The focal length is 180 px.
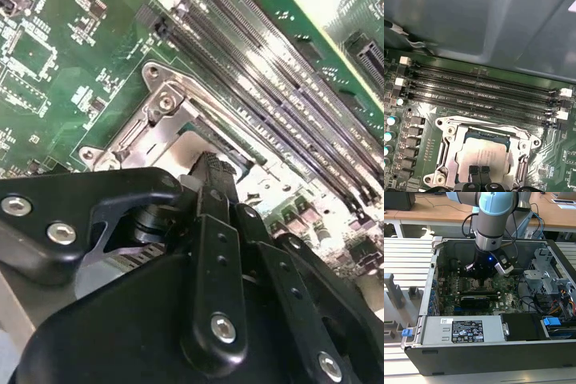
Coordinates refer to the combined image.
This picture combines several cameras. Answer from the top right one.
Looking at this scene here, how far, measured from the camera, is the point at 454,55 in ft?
0.58

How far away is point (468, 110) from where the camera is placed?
0.18m

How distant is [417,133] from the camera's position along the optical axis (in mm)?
166

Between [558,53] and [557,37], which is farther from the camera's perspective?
[558,53]

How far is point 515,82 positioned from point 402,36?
11.0 centimetres

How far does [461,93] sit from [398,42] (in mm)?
75

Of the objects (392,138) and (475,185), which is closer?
(475,185)

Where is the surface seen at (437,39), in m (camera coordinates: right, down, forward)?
(-0.036, -0.047, 0.152)

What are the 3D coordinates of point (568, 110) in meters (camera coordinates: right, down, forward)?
(0.085, 0.014, 0.182)

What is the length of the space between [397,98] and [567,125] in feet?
0.54

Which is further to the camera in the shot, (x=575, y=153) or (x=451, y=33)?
(x=575, y=153)

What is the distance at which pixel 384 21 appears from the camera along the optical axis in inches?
5.08

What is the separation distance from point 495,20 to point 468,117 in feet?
0.32

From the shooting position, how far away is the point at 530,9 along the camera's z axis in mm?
87

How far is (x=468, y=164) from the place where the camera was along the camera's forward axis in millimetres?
164

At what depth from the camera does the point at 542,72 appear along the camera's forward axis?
176mm

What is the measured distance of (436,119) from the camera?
0.17m
